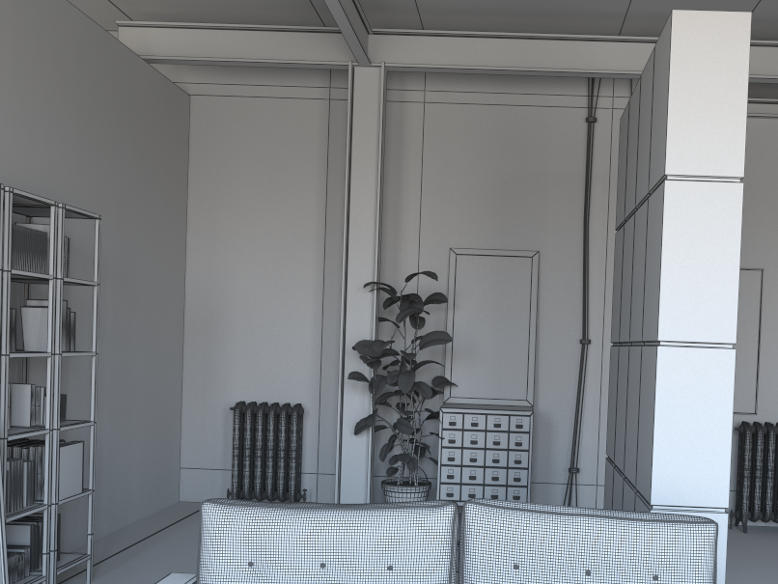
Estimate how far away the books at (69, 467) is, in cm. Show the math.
Edges: (70, 441), (70, 497)
Physical size ≈ 32.6 cm
Size in the image = 497 - 441 = 56 px
Focal length ≈ 860 px
Distance = focal length · physical size / size in the image = 860 · 32.6 / 56 = 500.6 cm
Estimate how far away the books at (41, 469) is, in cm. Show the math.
Edges: (41, 440), (41, 502)
Physical size ≈ 36.5 cm
Size in the image = 502 - 440 = 62 px
Distance = focal length · physical size / size in the image = 860 · 36.5 / 62 = 506.3 cm
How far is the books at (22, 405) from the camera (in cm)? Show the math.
Edges: (21, 383), (21, 426)
Physical size ≈ 24.5 cm
Size in the image = 426 - 383 = 43 px
Distance = focal length · physical size / size in the image = 860 · 24.5 / 43 = 490.0 cm
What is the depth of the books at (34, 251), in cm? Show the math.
Edges: (32, 223), (32, 273)
Physical size ≈ 27.8 cm
Size in the image = 273 - 223 = 50 px
Distance = focal length · physical size / size in the image = 860 · 27.8 / 50 = 478.2 cm
